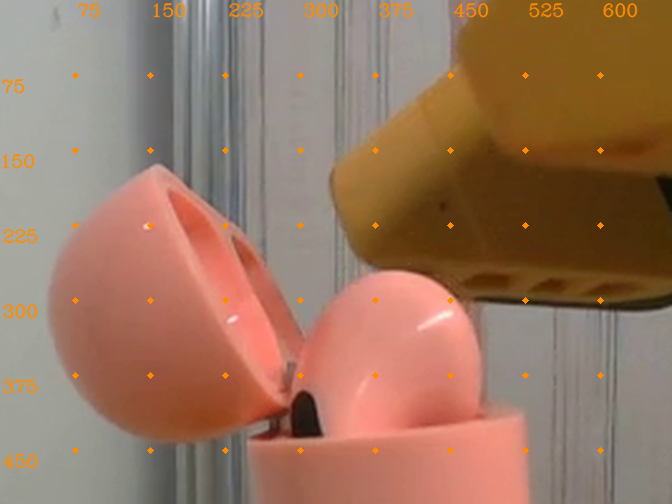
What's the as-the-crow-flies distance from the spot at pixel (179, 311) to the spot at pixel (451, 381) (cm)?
2.2cm
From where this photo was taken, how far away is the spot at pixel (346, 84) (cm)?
83.4cm
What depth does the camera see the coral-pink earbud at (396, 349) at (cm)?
7.6cm
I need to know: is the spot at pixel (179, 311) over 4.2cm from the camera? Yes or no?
Yes
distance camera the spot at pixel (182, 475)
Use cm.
91.7cm
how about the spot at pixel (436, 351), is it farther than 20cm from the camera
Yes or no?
No
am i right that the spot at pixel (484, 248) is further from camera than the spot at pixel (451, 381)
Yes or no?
Yes
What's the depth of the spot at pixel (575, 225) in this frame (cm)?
15.7cm
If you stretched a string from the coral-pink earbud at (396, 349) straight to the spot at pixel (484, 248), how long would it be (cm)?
7.8cm
